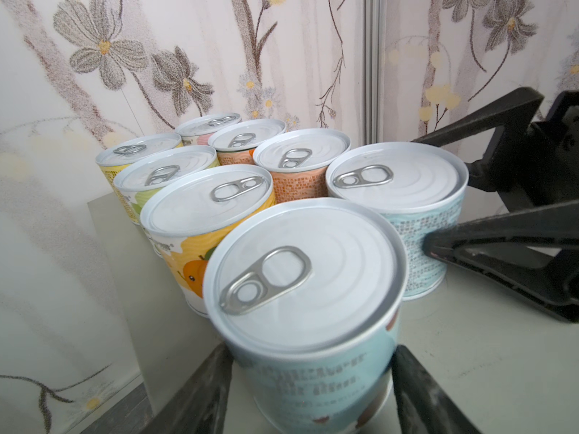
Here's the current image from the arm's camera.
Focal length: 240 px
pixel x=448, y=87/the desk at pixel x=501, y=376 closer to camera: the desk at pixel x=501, y=376
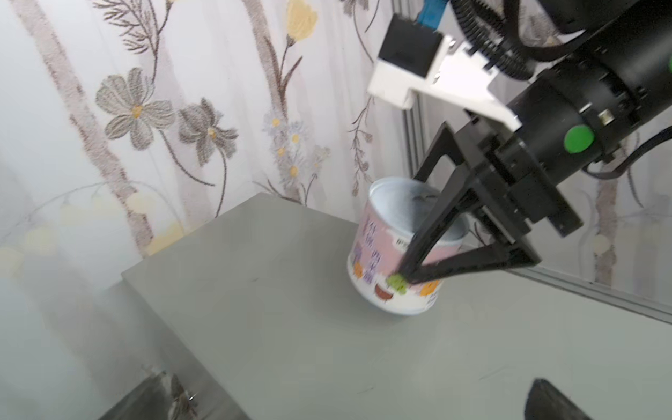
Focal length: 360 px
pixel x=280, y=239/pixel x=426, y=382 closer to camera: pixel x=426, y=382
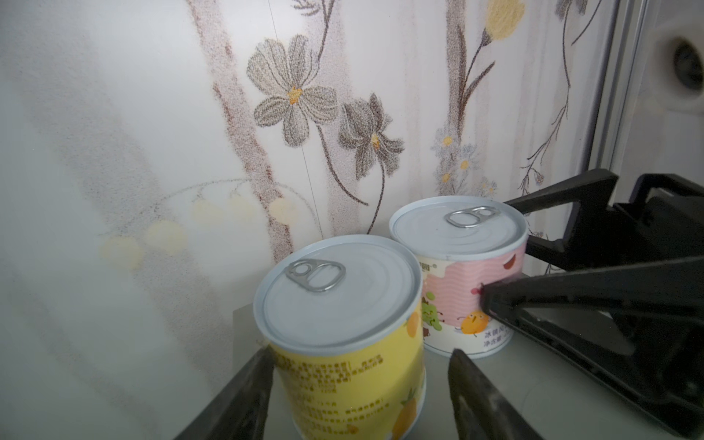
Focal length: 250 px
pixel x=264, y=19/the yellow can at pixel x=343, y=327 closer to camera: the yellow can at pixel x=343, y=327
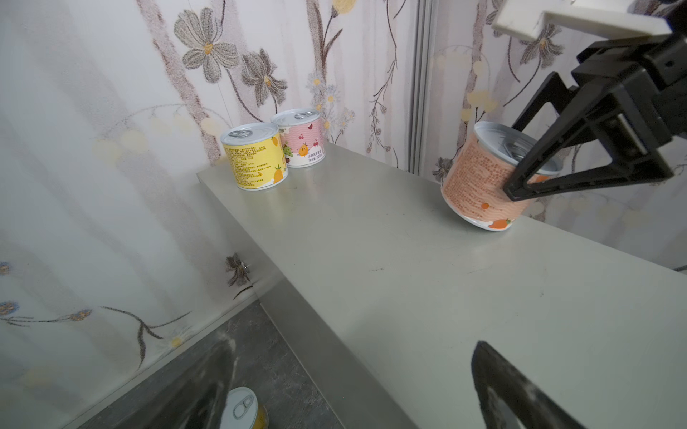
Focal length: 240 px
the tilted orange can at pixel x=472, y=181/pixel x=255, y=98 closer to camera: the tilted orange can at pixel x=472, y=181
